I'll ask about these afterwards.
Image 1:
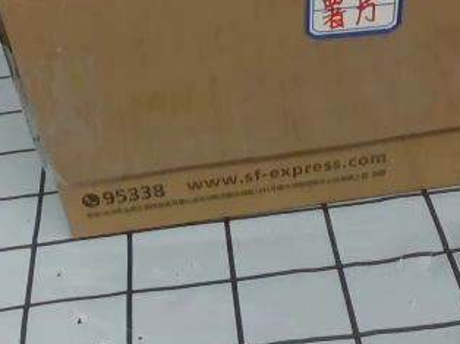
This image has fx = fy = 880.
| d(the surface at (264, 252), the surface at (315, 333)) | 2 inches |
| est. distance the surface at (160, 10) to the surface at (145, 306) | 5 inches |
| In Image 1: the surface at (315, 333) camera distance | 15 inches |
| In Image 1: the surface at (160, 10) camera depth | 14 inches |
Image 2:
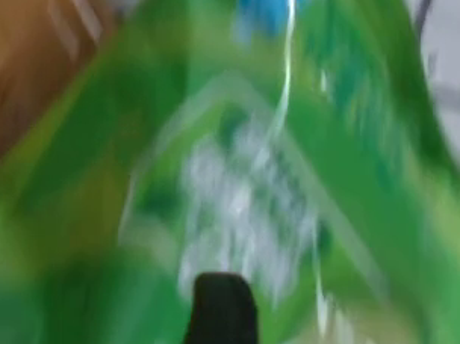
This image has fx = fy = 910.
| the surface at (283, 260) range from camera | 6 inches |
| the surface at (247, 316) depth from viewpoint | 4 inches |
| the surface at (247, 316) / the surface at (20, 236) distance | 3 inches |
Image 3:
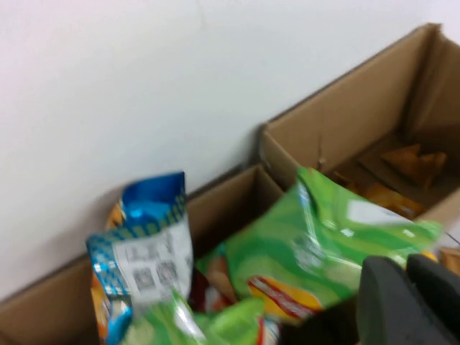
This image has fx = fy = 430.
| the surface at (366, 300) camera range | 4 inches |
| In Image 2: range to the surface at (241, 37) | 6 inches |
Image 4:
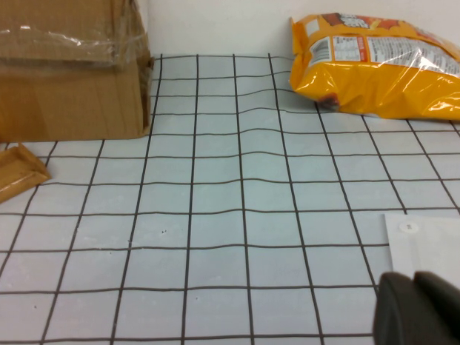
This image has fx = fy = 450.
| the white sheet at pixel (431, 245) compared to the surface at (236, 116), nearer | The white sheet at pixel (431, 245) |
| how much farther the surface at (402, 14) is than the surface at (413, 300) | 20 inches |
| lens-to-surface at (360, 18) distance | 21 inches |
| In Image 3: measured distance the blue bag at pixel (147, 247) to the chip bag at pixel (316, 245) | 6 inches |
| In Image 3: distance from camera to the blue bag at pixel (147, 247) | 15 inches |
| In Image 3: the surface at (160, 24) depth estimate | 13 inches |
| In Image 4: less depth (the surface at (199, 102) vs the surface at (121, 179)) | The surface at (121, 179) |
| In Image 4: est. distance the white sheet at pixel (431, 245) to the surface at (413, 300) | 13 inches |
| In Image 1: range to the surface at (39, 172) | 19 inches |
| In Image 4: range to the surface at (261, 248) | 15 inches |
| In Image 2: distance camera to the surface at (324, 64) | 6 inches |
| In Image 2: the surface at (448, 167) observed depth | 7 inches |
